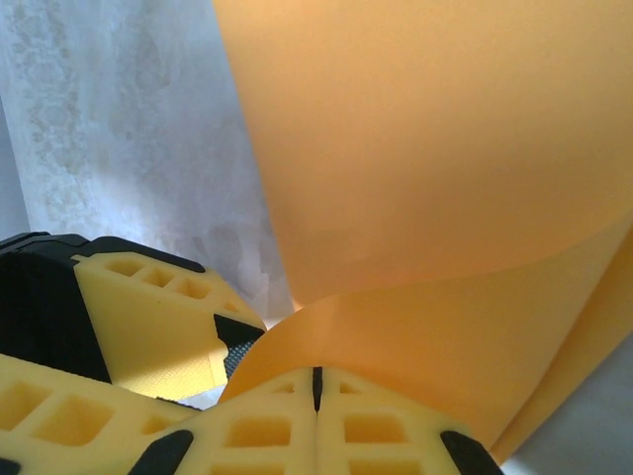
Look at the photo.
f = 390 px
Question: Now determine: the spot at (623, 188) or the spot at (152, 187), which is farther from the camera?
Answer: spot at (152, 187)

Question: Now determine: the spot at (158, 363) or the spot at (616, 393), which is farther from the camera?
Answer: spot at (158, 363)

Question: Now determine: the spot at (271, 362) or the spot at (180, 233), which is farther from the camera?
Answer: spot at (180, 233)

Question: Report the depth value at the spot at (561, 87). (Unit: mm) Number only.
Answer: 64

